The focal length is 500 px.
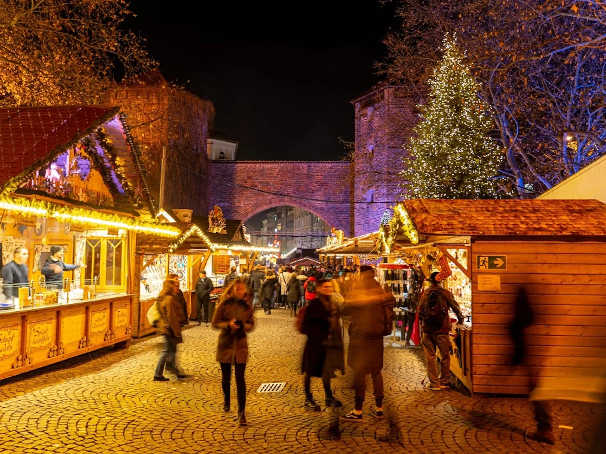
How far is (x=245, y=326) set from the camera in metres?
5.59

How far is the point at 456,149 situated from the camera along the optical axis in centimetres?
2084

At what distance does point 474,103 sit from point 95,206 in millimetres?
15001

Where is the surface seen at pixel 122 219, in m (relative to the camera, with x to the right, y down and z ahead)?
(-3.38, -0.14, 9.36)

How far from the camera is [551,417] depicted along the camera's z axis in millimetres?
5184

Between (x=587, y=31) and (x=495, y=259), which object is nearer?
(x=495, y=259)

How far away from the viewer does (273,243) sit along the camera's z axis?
172ft

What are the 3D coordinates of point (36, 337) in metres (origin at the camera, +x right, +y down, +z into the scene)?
(-4.00, 1.66, 7.52)

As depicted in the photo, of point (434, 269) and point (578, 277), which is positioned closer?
point (578, 277)

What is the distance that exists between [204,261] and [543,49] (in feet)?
36.7

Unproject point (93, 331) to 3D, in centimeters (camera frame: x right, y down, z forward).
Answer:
(-376, 187, 896)

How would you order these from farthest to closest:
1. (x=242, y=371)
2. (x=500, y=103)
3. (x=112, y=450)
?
(x=500, y=103)
(x=242, y=371)
(x=112, y=450)

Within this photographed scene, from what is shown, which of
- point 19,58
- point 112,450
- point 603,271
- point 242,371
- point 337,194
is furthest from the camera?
point 337,194

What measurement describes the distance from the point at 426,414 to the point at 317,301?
6.02 feet

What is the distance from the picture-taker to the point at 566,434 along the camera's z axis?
512cm

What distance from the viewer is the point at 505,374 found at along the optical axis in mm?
6592

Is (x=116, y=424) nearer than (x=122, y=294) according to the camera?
Yes

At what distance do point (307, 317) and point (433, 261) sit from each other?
185 inches

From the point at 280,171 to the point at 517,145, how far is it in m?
26.3

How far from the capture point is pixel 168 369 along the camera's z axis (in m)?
7.51

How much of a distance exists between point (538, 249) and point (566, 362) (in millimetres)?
1487

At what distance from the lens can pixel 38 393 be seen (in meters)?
6.54

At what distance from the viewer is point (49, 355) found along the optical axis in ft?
25.4
